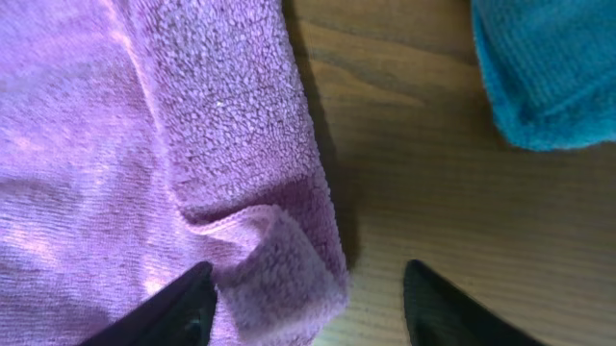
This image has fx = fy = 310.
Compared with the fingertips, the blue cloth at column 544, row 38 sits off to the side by 3.1 in right.
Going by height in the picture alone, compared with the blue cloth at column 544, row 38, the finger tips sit lower.
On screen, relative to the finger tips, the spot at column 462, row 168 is higher.
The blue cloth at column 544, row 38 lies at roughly 4.0 in from the camera.
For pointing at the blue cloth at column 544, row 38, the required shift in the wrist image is up.
